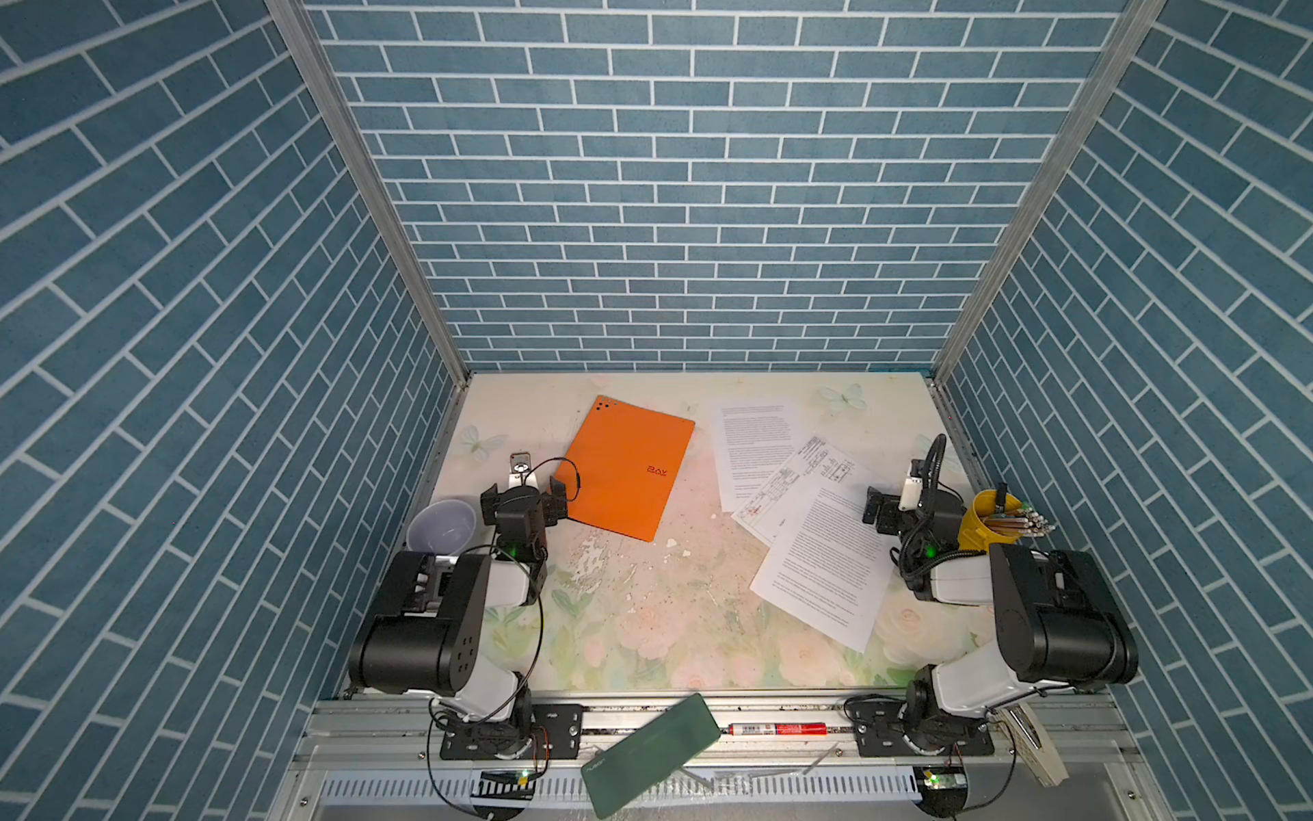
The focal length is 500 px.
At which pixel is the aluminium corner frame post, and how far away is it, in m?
(1011, 259), 1.017 m
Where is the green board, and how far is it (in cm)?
(690, 718), 75.0 cm
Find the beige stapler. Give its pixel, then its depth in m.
(1028, 741), 0.726 m
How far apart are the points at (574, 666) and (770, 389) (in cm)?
73.8
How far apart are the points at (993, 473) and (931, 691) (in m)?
0.591
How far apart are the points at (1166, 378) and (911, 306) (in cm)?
50.8
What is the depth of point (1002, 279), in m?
1.048
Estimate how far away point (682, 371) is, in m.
1.287
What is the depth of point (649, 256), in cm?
103.9
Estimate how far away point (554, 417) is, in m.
1.157
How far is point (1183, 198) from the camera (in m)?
0.668
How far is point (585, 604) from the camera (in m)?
0.880
